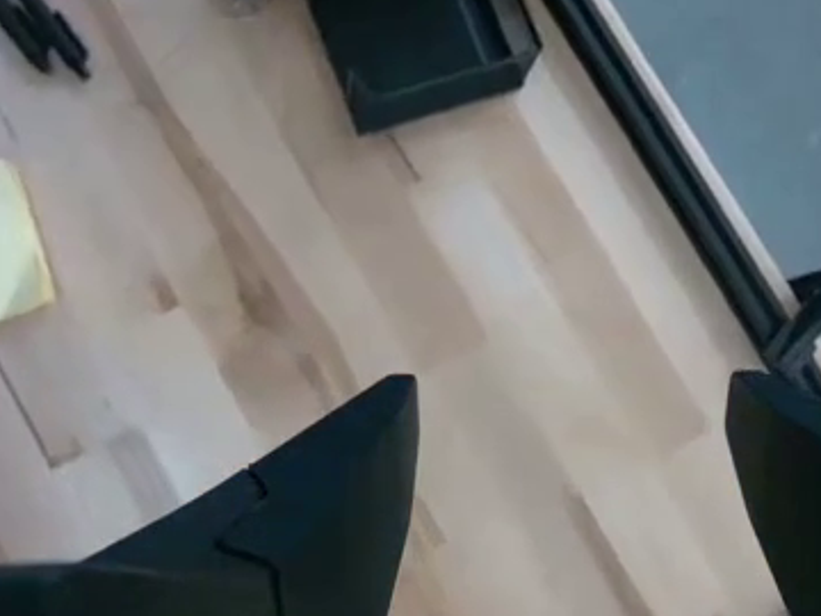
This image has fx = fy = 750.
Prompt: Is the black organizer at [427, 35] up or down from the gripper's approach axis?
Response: Up

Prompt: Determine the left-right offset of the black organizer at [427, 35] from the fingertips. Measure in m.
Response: Left by 0.068m

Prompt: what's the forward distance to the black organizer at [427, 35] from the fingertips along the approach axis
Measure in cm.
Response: About 36.8cm

